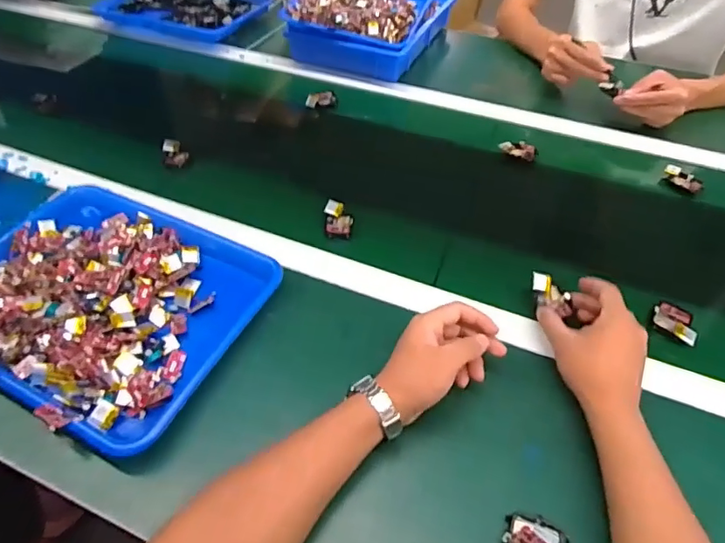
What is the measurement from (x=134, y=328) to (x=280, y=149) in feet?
1.130

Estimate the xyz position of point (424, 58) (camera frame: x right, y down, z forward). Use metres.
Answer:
(0.125, -0.429, 0.999)

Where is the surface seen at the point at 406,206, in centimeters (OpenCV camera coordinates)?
(7.1, -10.8, 82.9)

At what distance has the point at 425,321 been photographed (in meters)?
0.485

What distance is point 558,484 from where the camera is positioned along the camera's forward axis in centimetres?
45.5

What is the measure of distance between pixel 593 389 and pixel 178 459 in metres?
0.388

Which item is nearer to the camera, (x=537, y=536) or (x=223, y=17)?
(x=537, y=536)

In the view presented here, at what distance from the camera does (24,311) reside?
535 millimetres

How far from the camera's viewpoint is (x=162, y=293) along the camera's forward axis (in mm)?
570

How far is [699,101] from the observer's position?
824 mm

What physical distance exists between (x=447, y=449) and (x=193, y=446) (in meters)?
0.245

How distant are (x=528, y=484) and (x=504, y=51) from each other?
827 millimetres

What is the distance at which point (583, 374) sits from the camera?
47.4 cm

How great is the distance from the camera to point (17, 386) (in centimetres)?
48.7

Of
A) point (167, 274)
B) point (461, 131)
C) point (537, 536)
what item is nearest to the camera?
point (537, 536)

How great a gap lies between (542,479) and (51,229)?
60.2 centimetres

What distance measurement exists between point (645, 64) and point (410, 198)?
1.971 feet

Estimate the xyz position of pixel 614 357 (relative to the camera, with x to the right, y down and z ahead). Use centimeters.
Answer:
(22.1, 7.3, 46.6)

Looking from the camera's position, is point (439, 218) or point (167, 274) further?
point (439, 218)

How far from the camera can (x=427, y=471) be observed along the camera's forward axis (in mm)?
469

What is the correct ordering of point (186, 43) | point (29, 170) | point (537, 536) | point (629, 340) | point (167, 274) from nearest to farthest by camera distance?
1. point (537, 536)
2. point (629, 340)
3. point (167, 274)
4. point (29, 170)
5. point (186, 43)

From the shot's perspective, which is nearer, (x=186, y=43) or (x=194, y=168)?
(x=194, y=168)

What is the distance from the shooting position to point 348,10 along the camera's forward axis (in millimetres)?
900
